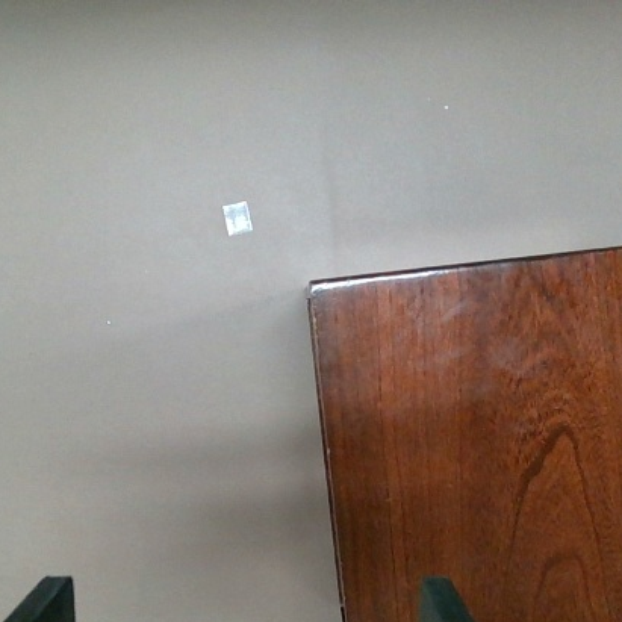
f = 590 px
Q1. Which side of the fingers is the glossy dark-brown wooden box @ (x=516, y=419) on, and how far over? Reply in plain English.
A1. It's 6.4 inches right.

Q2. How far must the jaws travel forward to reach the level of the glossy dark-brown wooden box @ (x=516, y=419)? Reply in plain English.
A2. 8.8 inches forward.

